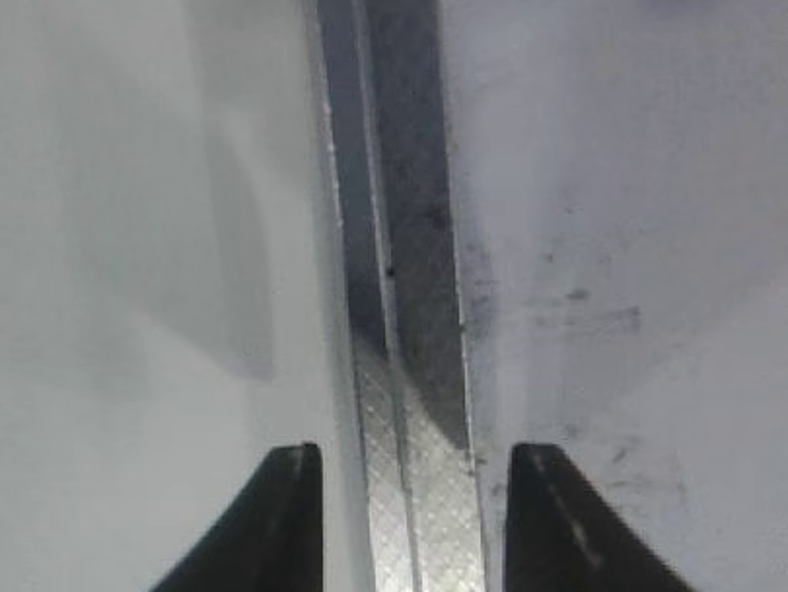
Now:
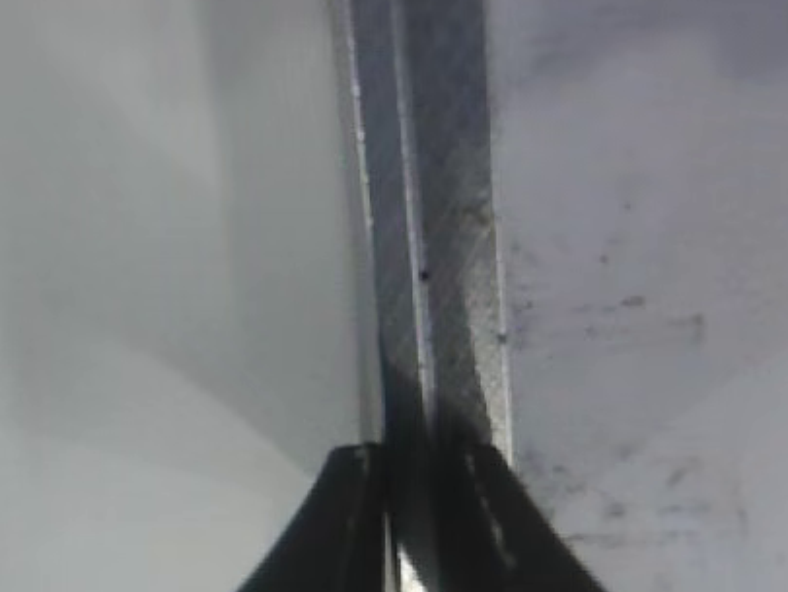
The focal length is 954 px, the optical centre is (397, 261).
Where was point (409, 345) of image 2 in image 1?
[378, 335]
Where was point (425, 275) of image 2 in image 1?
[391, 272]
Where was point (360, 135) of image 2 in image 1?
[333, 149]
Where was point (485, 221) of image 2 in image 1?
[443, 224]
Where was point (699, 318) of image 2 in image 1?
[635, 310]
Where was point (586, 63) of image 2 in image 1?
[528, 86]
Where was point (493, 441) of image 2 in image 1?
[456, 422]
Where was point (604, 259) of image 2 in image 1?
[549, 258]
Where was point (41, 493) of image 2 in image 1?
[51, 473]
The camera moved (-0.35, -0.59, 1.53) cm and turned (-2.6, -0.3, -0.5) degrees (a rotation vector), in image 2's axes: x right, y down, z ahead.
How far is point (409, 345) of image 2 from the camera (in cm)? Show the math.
In image 1: (378, 335)
Lens distortion: small
Without the rotation = (378, 335) rotated by (2.6, 0.3, 0.5) degrees = (383, 291)
Parallax in y = 291 − 345 = -54 px
Pixels from centre = 291 − 261 = 30 px
Depth = (focal length × move down − pixels from centre × move ahead) / parallax = (954 × (-0.59) − 30 × 1.53) / (-54) = (-562.86 − 45.9) / (-54) = -608.76 / (-54) = 11.3 cm
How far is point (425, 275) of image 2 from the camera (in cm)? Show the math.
In image 1: (391, 272)
Lens distortion: small
Without the rotation = (391, 272) rotated by (2.6, 0.3, 0.5) degrees = (396, 229)
Parallax in y = 229 − 275 = -46 px
Pixels from centre = 229 − 261 = -32 px
Depth = (focal length × move down − pixels from centre × move ahead) / parallax = (954 × (-0.59) − (-32) × 1.53) / (-46) = (-562.86 − (-48.96)) / (-46) = -513.9 / (-46) = 11.2 cm
